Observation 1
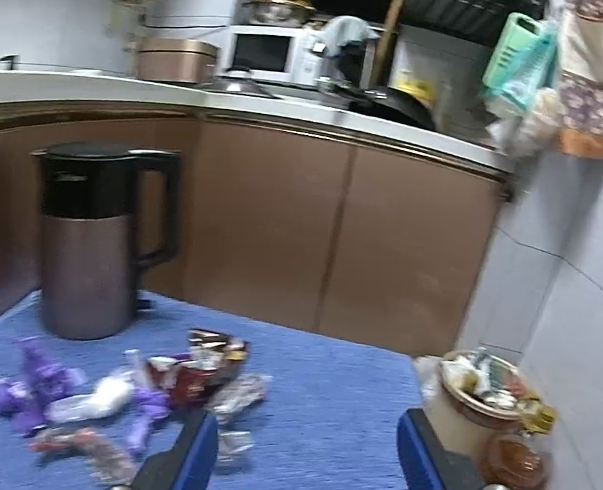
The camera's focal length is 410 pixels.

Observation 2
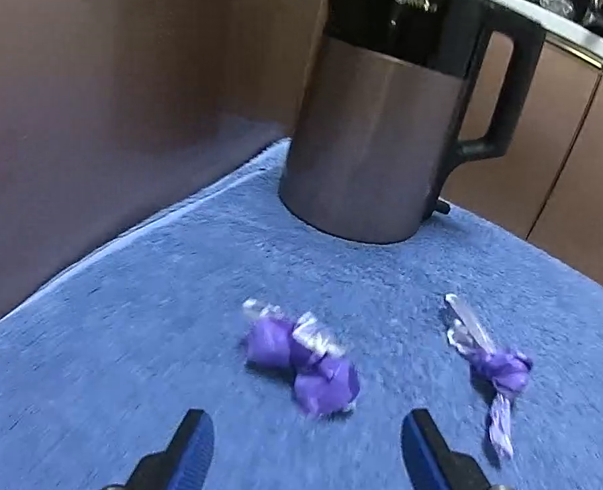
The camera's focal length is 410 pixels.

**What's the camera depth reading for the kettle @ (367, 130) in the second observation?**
311 mm

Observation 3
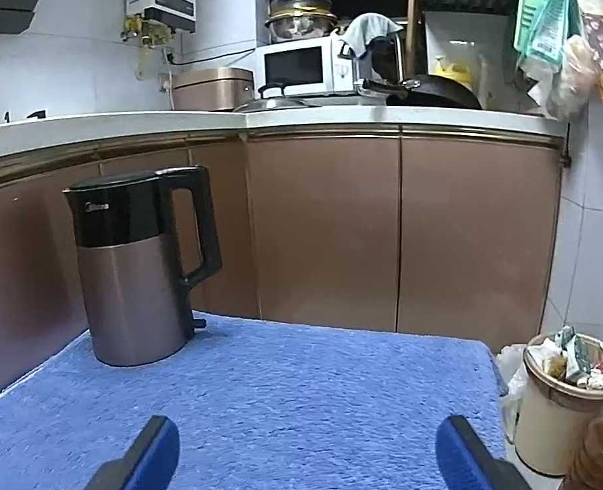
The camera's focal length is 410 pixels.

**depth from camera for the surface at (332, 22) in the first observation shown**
1263 mm

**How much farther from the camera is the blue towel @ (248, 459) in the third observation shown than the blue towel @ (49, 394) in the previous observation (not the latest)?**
135 mm

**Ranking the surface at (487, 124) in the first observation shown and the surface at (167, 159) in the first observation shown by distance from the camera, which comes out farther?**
the surface at (487, 124) in the first observation shown

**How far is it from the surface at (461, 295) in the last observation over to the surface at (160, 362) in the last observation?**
895 mm

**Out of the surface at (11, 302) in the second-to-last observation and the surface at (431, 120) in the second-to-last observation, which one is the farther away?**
the surface at (431, 120) in the second-to-last observation

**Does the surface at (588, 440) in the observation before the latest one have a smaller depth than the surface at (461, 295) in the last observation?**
yes

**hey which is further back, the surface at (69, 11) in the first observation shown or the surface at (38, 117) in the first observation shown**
the surface at (69, 11) in the first observation shown

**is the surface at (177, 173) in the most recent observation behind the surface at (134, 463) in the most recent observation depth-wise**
yes

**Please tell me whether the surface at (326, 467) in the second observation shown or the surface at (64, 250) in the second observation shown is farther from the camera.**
the surface at (64, 250) in the second observation shown

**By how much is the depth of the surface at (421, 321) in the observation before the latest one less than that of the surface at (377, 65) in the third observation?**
1166 mm

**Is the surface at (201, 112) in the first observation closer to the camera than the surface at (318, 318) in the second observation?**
no

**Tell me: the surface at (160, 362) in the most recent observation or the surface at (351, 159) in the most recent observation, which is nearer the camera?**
the surface at (160, 362) in the most recent observation

